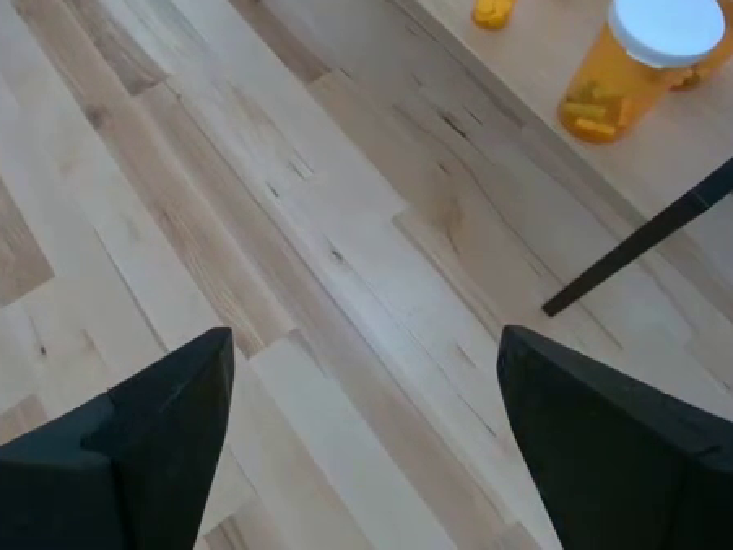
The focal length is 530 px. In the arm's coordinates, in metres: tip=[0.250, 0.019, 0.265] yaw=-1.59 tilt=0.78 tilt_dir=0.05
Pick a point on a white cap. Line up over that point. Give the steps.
White cap: at (665, 20)
Going straight down, the gripper lands at: (363, 449)
Error right in the image: about 0.129 m
Error up in the image: about 0.152 m
Image right, in the arm's axes = (cos(yaw), sin(yaw)) = (cos(-1.59), sin(-1.59)) = (-0.019, -1.000)
Image up, in the arm's axes = (-sin(yaw), cos(yaw)) = (1.000, -0.019)
Move = error right * image right + error up * image up = 0.129 * (-0.019, -1.000) + 0.152 * (1.000, -0.019) = (0.150, -0.132) m
New position = tip + move = (0.250, 0.019) + (0.150, -0.132) = (0.400, -0.113) m
Length of the move = sqrt(0.150^2 + (-0.132)^2) = 0.200 m
Already lined up (within 0.02 m)? 0.200 >= 0.02, so no
